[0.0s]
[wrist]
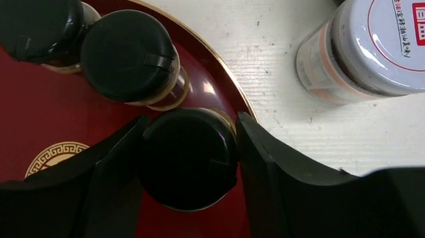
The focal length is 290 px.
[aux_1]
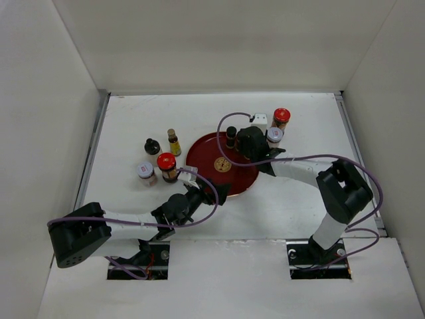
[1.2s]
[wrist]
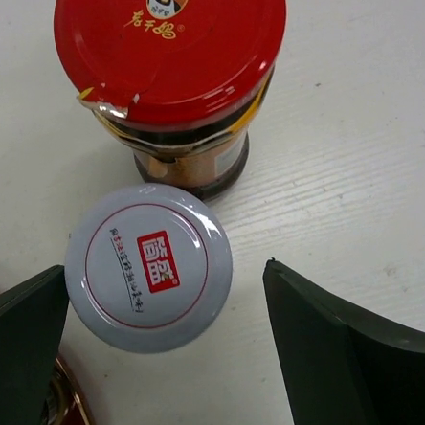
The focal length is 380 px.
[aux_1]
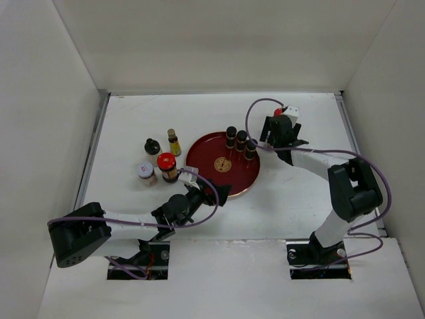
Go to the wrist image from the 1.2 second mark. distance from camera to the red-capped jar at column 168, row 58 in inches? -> 3.9 inches.
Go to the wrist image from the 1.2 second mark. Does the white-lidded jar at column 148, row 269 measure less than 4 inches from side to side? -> Yes.
